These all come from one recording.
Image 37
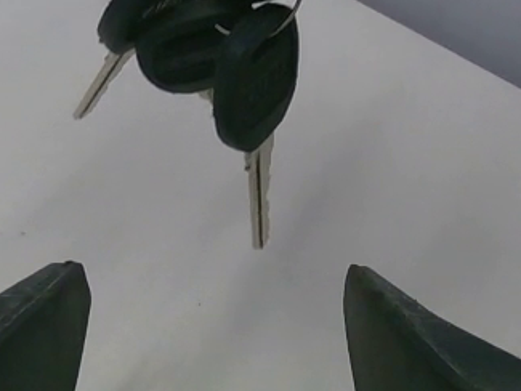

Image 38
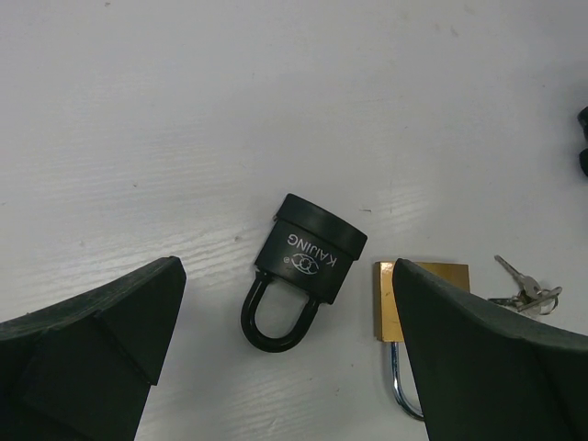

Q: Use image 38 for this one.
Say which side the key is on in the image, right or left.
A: right
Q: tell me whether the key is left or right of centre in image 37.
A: left
